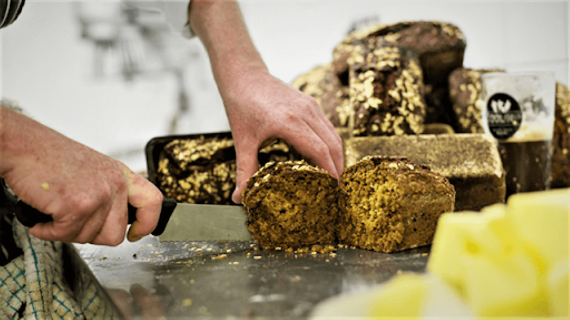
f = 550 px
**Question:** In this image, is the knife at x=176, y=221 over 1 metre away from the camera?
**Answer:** No.

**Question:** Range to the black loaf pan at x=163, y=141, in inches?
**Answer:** 27.7 inches.

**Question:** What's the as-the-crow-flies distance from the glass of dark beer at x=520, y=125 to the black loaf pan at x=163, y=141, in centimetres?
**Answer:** 46.1 centimetres.

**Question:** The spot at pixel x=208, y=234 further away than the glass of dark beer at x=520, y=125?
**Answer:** No.

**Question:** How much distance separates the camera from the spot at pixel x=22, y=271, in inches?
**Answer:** 22.4 inches.

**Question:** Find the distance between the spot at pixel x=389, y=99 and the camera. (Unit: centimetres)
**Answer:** 71.7 centimetres.

